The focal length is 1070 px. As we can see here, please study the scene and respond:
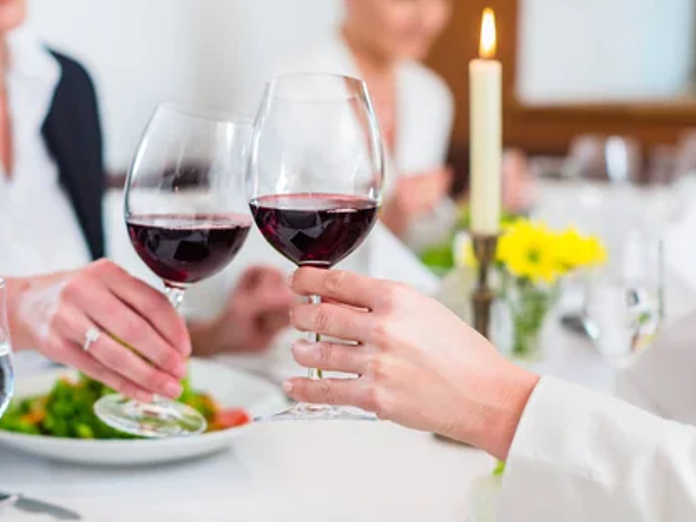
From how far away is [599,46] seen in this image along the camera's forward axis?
605cm

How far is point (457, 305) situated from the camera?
1.51 meters

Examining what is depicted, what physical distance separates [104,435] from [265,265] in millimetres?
722

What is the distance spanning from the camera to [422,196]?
7.99ft

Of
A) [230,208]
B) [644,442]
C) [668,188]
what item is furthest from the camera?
[668,188]

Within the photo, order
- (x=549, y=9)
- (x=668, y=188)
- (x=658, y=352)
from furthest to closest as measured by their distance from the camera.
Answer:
(x=549, y=9), (x=668, y=188), (x=658, y=352)

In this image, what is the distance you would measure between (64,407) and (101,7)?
2.33 m

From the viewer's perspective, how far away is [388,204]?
2594mm

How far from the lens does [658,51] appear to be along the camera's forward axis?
6.67 metres

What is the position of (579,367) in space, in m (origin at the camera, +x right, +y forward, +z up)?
(0.35, 1.63, -0.16)

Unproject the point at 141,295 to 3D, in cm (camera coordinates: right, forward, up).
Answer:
(-20, 105, -3)

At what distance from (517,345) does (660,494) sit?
0.83 metres

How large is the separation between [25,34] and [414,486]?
1.26 meters

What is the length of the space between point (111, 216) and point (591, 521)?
1.96 metres

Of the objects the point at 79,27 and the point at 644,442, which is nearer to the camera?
the point at 644,442

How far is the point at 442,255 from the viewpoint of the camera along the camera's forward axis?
230 centimetres

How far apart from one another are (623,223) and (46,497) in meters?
1.51

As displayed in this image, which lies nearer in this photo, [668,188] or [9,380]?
[9,380]

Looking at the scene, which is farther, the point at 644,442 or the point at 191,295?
the point at 191,295

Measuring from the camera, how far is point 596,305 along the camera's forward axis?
135cm

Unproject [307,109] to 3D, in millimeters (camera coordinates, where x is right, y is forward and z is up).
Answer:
(-34, 891, 126)

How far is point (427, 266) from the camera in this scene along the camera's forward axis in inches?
88.8

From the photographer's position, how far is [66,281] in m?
1.07
